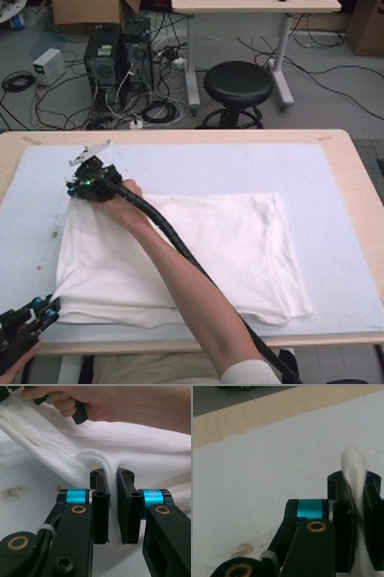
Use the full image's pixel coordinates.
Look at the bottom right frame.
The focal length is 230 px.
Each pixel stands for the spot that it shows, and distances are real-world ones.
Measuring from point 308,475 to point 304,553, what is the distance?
0.535ft

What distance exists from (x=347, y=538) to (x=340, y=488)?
22 mm

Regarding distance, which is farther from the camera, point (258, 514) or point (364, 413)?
point (364, 413)

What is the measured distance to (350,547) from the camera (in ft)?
0.270

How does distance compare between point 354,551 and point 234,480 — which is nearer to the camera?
point 354,551

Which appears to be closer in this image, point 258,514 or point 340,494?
point 340,494

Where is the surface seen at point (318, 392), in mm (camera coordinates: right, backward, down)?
(45, -347, -131)

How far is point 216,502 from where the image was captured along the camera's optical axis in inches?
8.62

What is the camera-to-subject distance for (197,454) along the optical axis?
26.7cm

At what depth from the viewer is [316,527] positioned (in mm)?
75

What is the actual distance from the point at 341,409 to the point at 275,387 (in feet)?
5.041

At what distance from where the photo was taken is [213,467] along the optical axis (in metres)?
0.250

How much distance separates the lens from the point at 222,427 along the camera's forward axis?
0.323 meters

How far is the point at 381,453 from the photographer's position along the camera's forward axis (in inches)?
8.81

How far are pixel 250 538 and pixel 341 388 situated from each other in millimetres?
267

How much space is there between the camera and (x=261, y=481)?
0.743ft

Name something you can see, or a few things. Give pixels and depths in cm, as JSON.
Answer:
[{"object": "cloth", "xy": [356, 466], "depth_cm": 10.1}, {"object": "mat", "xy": [211, 497], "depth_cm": 22.4}]

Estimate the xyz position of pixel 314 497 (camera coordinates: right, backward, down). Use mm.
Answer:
(23, -204, 14)
